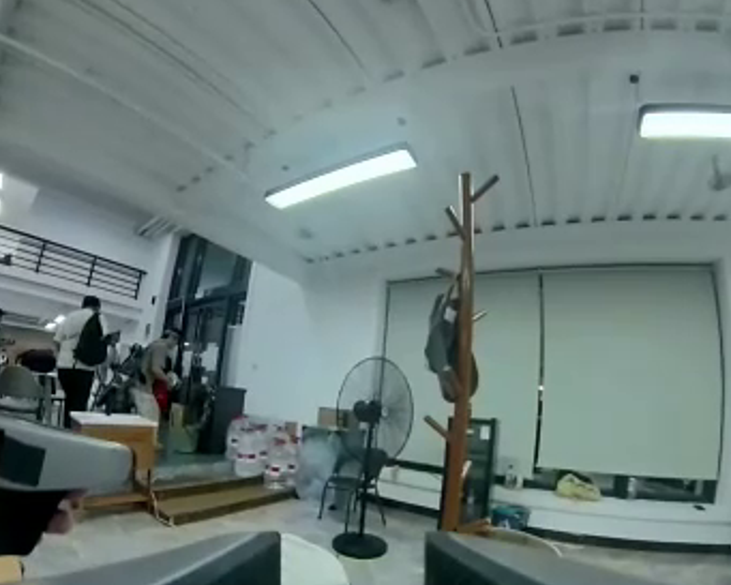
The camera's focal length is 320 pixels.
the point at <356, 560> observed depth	1.68 metres
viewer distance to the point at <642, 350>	2.45 metres
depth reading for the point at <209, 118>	2.11 metres
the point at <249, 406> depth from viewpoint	4.33 metres
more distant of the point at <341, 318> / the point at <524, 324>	the point at <341, 318>
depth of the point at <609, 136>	1.91 metres
